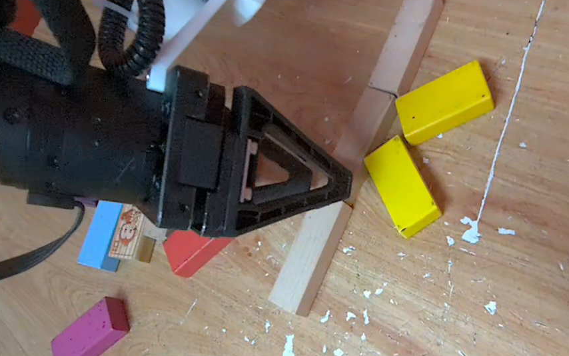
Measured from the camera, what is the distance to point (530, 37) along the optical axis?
27.9 cm

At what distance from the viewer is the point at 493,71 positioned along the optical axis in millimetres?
286

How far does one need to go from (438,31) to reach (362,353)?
21.8 centimetres

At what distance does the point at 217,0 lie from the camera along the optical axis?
0.808 ft

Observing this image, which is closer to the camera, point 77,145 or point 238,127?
point 77,145

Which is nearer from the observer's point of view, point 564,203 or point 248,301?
point 564,203

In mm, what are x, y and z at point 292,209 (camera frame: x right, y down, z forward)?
(6, 17, 254)

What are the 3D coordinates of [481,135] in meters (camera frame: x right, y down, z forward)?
(0.126, -0.027, 0.274)

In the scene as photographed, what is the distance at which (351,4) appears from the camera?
38.0 cm

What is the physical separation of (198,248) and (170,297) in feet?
0.16

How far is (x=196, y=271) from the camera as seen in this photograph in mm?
366

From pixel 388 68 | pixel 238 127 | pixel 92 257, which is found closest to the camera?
pixel 238 127

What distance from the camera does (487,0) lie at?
30.9 cm

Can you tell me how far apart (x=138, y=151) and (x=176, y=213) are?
28 mm

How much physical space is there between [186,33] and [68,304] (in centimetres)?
28.5

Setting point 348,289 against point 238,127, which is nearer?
point 238,127

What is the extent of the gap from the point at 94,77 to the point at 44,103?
2.1cm

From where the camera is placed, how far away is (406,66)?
0.31 metres

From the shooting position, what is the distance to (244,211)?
235 millimetres

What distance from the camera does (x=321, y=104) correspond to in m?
0.36

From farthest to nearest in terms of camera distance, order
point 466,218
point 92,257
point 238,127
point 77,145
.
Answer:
point 92,257 → point 466,218 → point 238,127 → point 77,145

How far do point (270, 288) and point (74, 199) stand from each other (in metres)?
0.14

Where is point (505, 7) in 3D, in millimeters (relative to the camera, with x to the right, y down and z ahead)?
(152, -111, 298)
